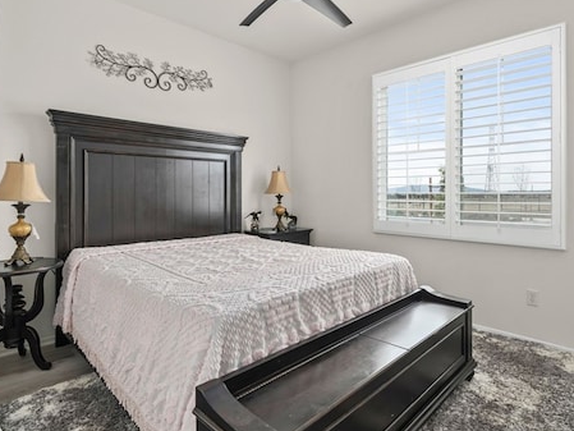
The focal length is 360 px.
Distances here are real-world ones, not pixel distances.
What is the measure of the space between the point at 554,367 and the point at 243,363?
2.15m

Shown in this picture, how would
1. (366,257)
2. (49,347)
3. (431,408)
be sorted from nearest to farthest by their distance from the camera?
(431,408) → (366,257) → (49,347)

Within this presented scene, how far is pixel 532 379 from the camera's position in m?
2.21

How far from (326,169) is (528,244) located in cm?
223

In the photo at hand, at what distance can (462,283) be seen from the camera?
3129mm

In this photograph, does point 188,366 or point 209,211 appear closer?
point 188,366

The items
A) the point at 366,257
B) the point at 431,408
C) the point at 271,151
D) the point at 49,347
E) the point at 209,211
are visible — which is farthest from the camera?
the point at 271,151

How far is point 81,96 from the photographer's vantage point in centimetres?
311

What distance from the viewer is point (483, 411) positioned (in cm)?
190

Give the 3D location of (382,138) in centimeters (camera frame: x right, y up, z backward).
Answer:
(100, 80, -366)

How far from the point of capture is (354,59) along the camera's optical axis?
12.7 ft

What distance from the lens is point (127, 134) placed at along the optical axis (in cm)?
321

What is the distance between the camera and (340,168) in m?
4.11

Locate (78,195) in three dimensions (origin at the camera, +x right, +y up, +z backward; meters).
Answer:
(-1.64, 0.17, -2.99)

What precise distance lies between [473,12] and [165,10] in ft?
9.04

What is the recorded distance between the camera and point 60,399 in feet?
7.11

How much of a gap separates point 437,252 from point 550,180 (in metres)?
1.09

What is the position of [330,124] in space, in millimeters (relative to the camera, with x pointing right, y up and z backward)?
(518, 1071, -4188)

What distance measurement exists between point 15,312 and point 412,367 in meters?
2.47

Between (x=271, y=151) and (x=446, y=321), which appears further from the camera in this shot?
(x=271, y=151)

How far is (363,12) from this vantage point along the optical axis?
325 centimetres

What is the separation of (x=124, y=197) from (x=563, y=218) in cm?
346

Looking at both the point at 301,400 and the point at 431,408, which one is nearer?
the point at 301,400
